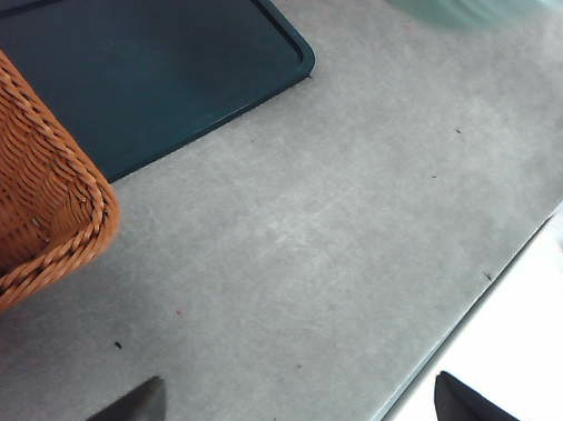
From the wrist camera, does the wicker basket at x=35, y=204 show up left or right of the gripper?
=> Left.
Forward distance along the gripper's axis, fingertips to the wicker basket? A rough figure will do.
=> 21 centimeters.
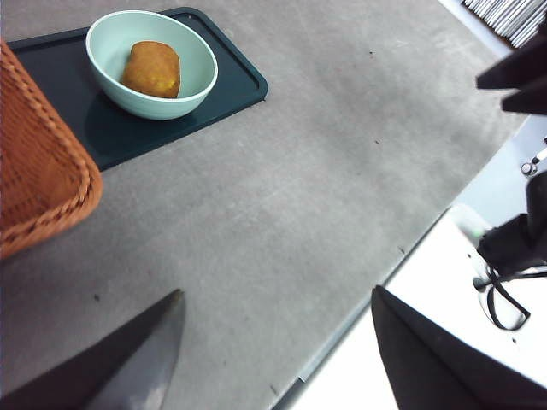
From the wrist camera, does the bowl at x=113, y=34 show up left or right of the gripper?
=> Left.
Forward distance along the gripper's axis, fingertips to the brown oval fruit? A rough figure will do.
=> 29 centimeters.
